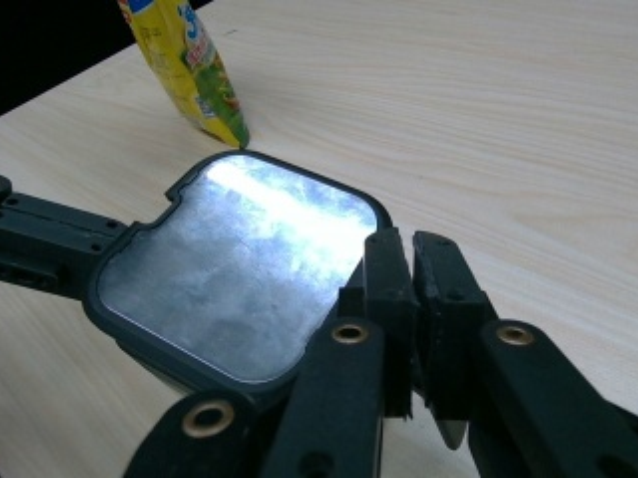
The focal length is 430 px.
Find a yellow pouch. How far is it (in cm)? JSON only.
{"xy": [170, 34], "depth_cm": 26.5}
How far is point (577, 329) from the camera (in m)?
0.195
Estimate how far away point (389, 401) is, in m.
0.078
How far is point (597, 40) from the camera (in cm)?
36.2
